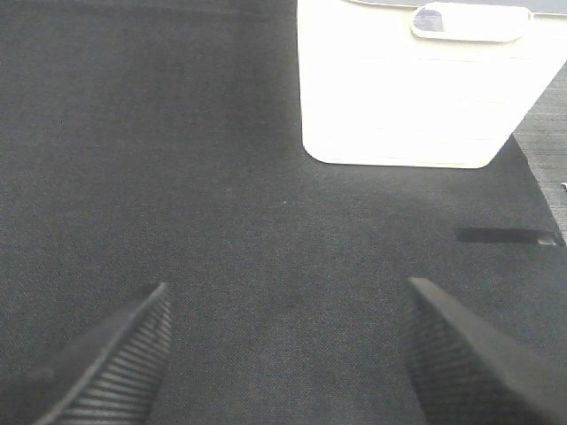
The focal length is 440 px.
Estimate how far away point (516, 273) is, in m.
0.411
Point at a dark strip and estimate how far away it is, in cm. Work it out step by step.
Position in the image: (504, 236)
Endpoints: (455, 234), (558, 238)
Span in the image = √((558 − 455)² + (238 − 234)²) = 103 px
True span ≈ 10.1 cm
Depth = focal length × true span ÷ span in the image = 440 × 10.1 ÷ 103 = 43.1 cm
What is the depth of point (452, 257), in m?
0.418
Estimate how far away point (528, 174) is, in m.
0.491
